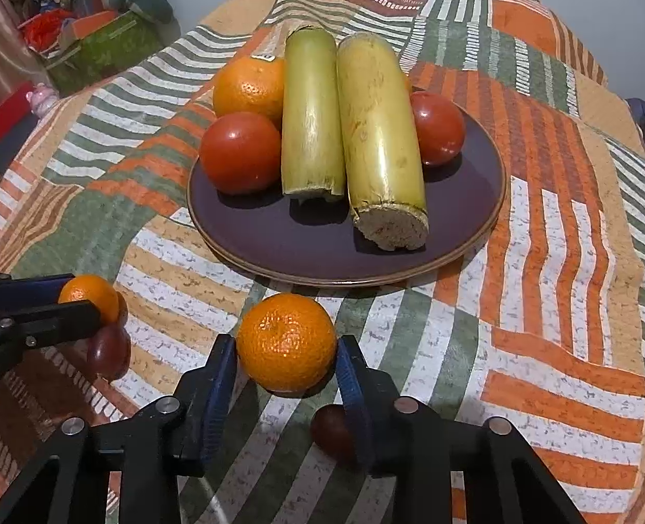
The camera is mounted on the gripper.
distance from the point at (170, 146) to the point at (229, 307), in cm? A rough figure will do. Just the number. 14
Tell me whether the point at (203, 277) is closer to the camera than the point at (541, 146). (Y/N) Y
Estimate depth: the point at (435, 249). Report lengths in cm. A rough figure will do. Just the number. 14
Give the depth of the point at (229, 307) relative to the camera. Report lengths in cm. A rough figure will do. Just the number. 14
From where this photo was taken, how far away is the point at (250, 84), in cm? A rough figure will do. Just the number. 18
